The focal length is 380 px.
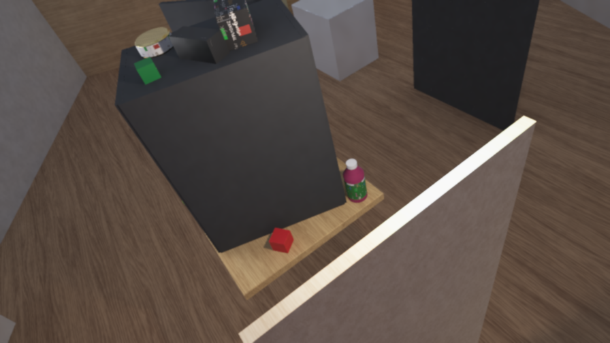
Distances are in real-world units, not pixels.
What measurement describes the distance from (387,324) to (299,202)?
492mm

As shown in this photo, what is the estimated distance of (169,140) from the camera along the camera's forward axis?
2.745 ft

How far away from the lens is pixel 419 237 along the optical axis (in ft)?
1.811

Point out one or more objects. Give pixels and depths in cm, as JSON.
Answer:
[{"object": "block", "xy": [147, 70], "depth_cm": 77.3}, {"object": "can", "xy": [154, 42], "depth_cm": 84.7}, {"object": "bottle", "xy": [355, 182], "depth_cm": 108.4}, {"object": "box", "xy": [235, 23], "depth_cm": 77.2}]

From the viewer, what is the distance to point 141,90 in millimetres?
772

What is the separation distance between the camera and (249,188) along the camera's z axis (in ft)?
3.281

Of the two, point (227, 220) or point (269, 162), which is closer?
point (269, 162)

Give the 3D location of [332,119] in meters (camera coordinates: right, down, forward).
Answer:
(0.208, -0.392, 2.867)

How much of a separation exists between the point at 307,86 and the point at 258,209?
0.389 meters

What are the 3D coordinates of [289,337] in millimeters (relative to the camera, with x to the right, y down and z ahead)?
(-19, 211, 483)

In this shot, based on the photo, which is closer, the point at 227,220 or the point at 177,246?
the point at 227,220

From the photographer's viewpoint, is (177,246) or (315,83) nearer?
(315,83)

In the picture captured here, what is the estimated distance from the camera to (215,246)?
3.642 ft

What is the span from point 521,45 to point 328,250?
148.0 cm

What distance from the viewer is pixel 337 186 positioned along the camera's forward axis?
109.7 centimetres

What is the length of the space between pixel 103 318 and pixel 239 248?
4.777ft

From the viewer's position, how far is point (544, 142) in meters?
2.267

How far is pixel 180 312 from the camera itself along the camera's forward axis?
2.023 m
